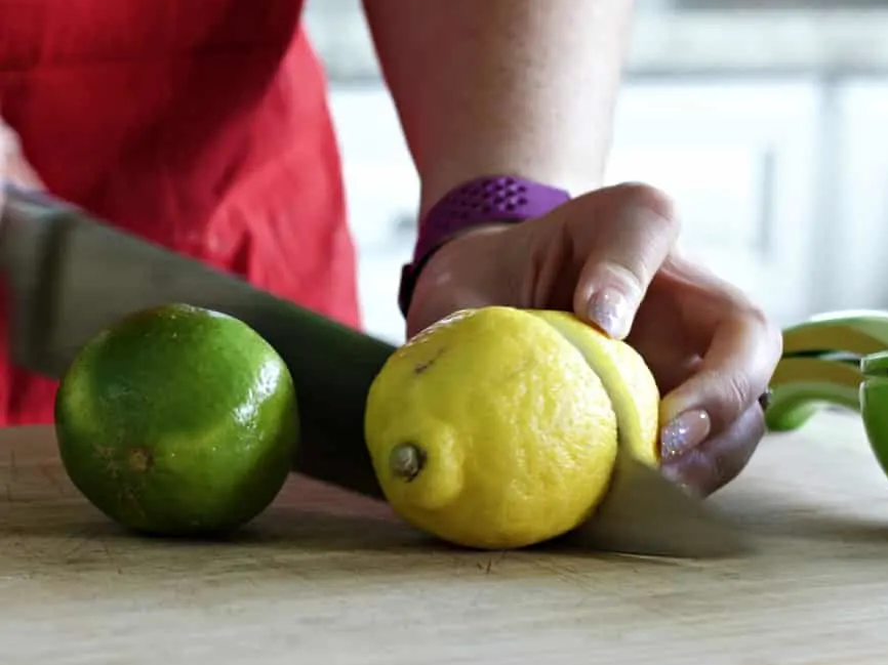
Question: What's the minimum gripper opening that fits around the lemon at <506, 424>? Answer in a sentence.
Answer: The width of the lemon at <506, 424> is 2.4 in.

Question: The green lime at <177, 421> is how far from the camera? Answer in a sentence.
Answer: In camera coordinates, the green lime at <177, 421> has a depth of 28.8 in.

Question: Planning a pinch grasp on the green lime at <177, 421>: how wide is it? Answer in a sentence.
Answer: The green lime at <177, 421> measures 2.3 in across.

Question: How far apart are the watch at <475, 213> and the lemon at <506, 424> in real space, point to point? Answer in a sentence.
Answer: As the crow flies, the watch at <475, 213> to the lemon at <506, 424> is 5.8 in.

